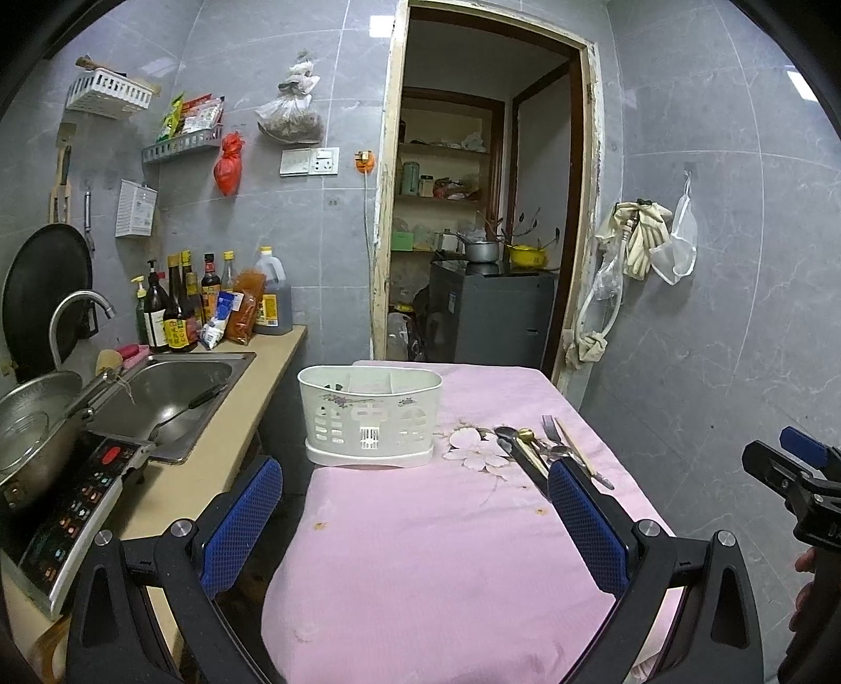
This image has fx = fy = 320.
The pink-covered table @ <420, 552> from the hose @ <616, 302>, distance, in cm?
101.0 cm.

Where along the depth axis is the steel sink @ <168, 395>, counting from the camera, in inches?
26.3 in.

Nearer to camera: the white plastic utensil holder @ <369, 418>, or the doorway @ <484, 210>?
The white plastic utensil holder.

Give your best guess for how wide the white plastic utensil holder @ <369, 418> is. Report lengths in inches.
7.0 in.

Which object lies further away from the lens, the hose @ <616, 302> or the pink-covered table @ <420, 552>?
The hose.

